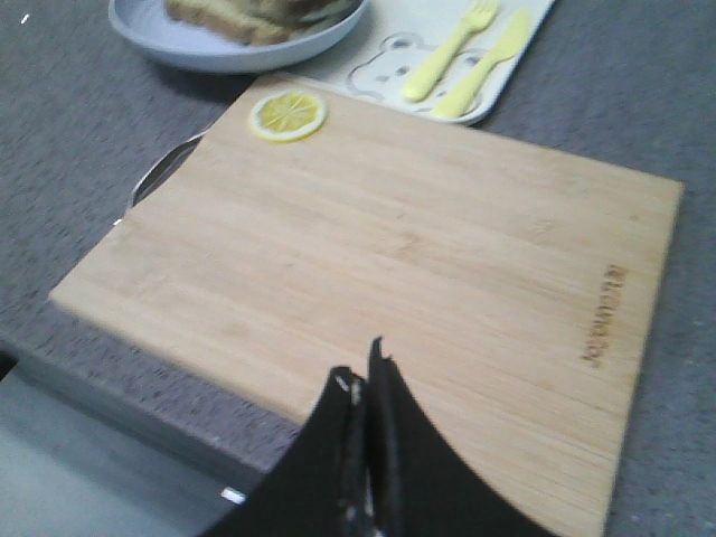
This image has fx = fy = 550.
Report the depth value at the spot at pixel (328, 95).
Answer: In camera coordinates, the spot at pixel (328, 95) has a depth of 43.9 centimeters.
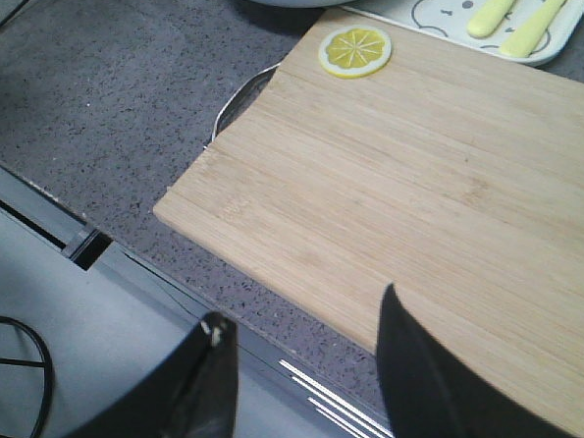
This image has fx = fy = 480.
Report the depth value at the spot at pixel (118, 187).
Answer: In camera coordinates, the spot at pixel (118, 187) has a depth of 38.2 centimeters.
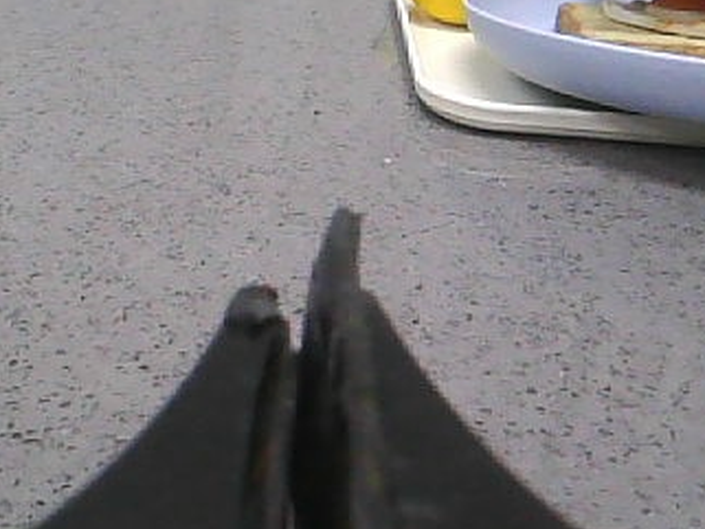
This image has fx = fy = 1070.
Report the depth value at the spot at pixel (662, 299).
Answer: In camera coordinates, the spot at pixel (662, 299) has a depth of 33.8 centimeters.
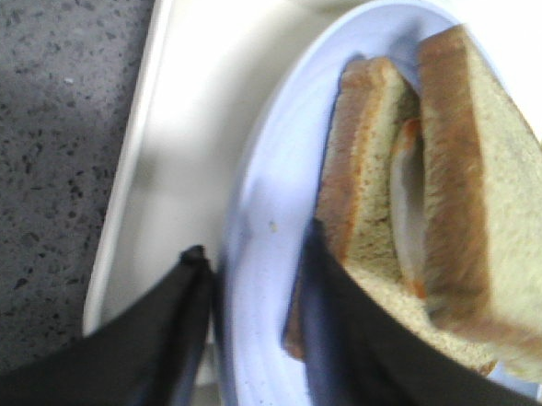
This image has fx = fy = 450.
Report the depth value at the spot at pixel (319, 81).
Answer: In camera coordinates, the spot at pixel (319, 81) has a depth of 17.4 centimeters.
